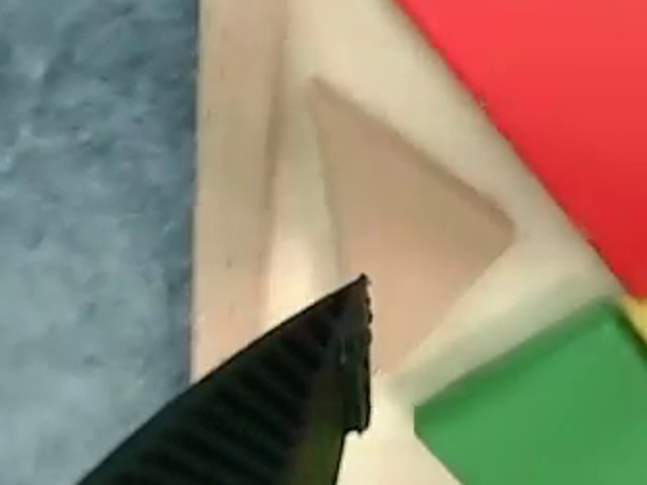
Taking 20 centimeters as the threshold, is the pale tan triangle at [404, 217] beyond it from the camera? Write 1 for yes and 0 for no.
=> 0
Find the depth of the square wooden tray at [242, 90].
=> 12.2 centimeters
How far does the camera sit from pixel [408, 194]?
=> 13.0 centimeters
Estimate the distance between the camera and the green square at [568, 436].
=> 14.1 centimeters
Could you estimate how far pixel [175, 373] is from the camera?
=> 15.6 centimeters
Tell me how far into the scene pixel [28, 175] sits, measured from the camera.
=> 14.1 centimeters
Compute the depth of pixel [425, 84] in camera coordinates.
=> 12.3 centimeters
How far does the camera sit from pixel [290, 32]?
=> 12.3 centimeters
